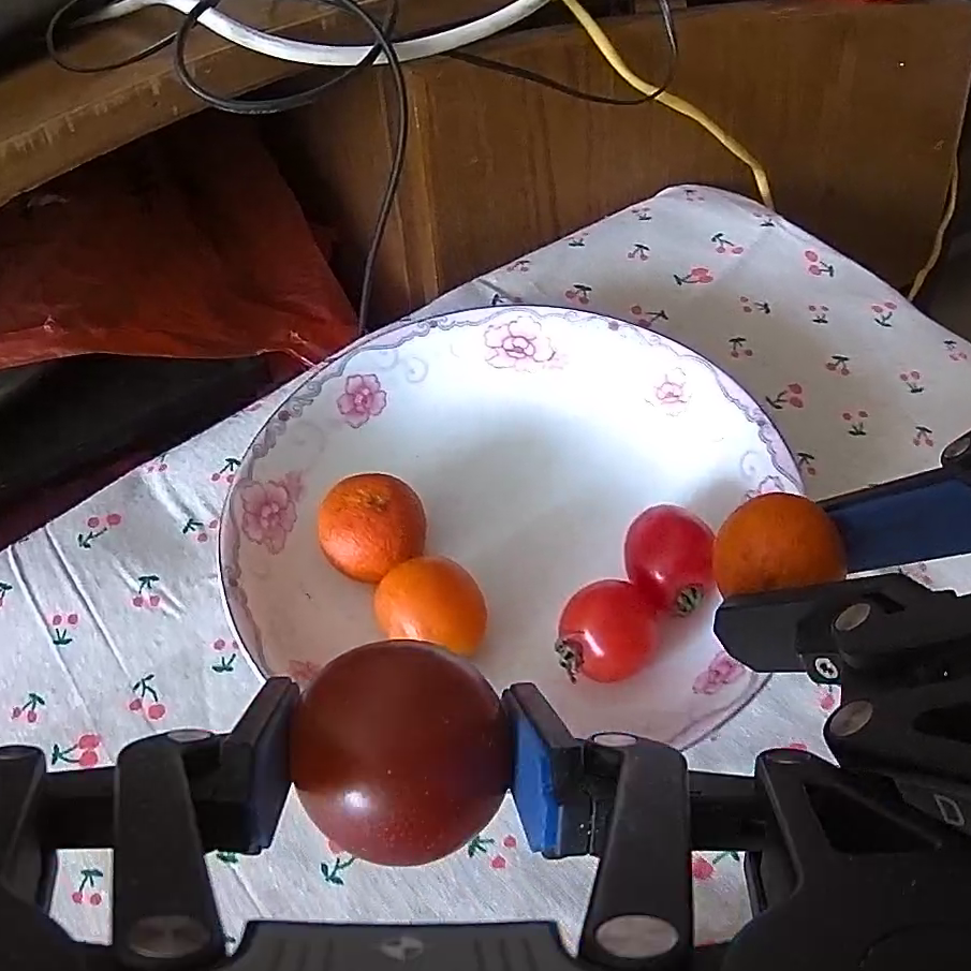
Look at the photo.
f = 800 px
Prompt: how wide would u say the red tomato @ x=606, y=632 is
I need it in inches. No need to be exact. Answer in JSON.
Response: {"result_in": 1}

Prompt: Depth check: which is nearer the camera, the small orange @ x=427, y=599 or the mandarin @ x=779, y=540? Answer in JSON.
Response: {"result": "mandarin"}

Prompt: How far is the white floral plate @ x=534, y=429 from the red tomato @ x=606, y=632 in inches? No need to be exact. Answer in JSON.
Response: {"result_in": 4}

